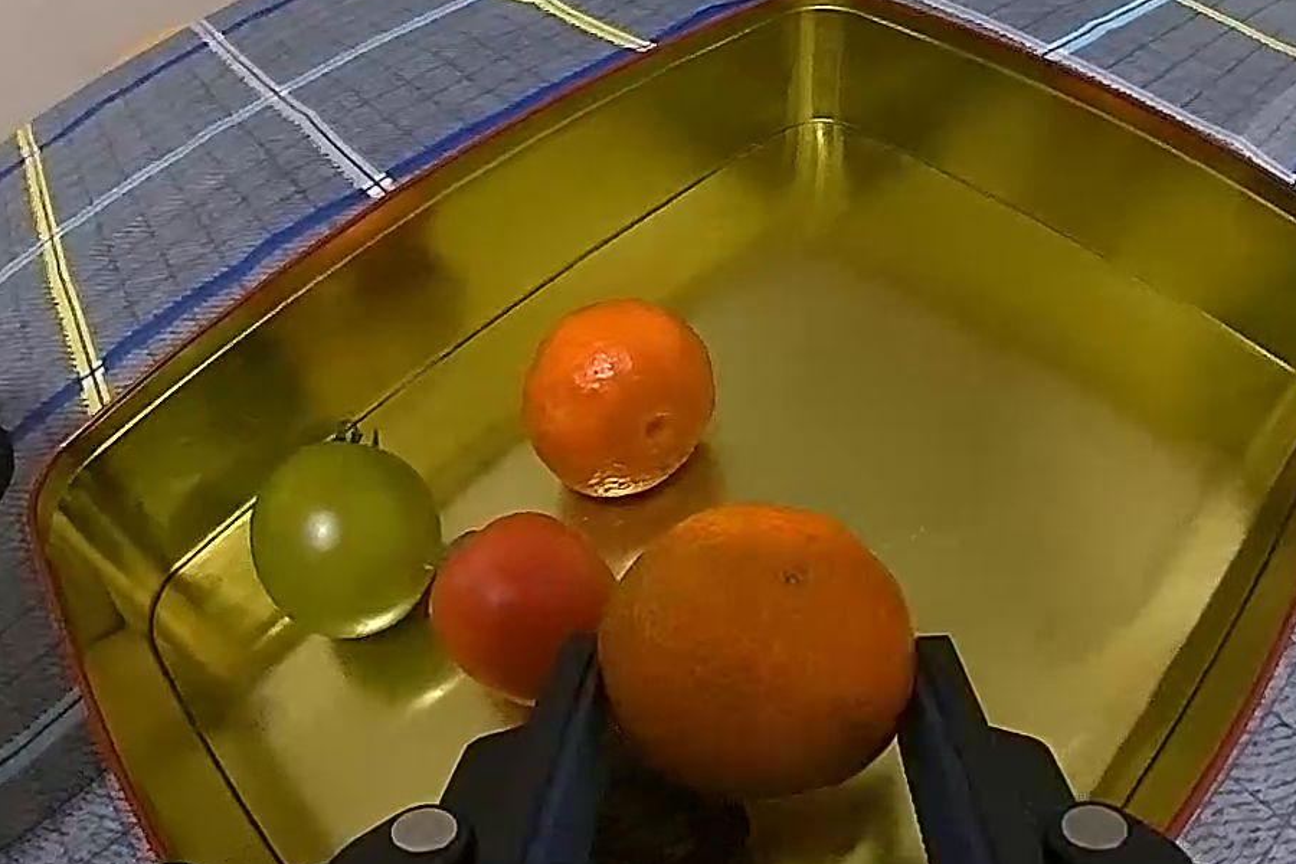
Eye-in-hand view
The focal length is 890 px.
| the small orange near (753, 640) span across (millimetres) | 38 |
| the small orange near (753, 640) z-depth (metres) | 0.10 |
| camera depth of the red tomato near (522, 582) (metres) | 0.14 |
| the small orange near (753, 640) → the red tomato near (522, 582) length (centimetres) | 5 |
